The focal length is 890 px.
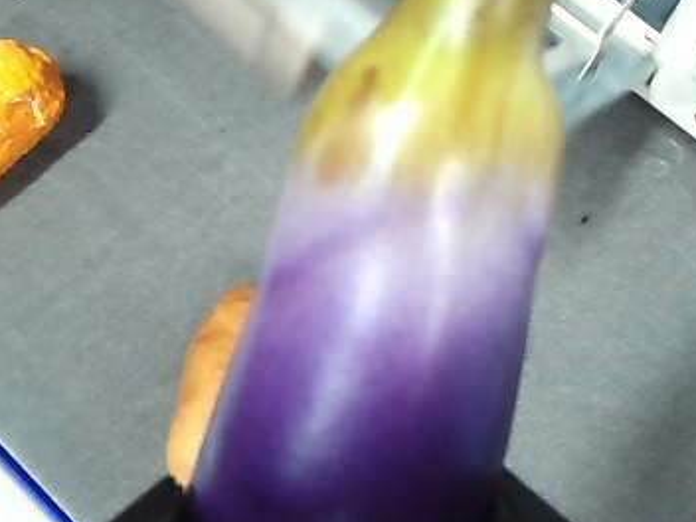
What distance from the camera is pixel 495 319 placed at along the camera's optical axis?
0.323 feet

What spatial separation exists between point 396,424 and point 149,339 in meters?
0.314

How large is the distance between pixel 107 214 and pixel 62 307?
48 millimetres

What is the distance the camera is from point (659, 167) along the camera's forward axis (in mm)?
433

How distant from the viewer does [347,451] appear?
94 millimetres

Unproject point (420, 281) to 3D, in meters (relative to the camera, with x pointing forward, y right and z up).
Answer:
(0.096, 0.008, -0.002)

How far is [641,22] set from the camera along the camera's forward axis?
1.273 feet

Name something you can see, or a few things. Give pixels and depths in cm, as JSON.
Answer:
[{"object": "eggplant", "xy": [382, 352], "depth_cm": 9.5}]

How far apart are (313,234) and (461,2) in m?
0.031

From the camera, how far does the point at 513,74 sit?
0.334ft

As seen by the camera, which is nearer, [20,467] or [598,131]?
[20,467]

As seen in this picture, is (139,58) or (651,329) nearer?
(651,329)

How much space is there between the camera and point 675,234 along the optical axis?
1.381 feet

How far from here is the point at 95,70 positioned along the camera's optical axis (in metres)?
0.440

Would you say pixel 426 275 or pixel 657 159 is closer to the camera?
pixel 426 275

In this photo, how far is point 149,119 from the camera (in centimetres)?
43.2

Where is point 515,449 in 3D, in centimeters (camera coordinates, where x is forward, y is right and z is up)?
(38.2, 7.2, -8.1)
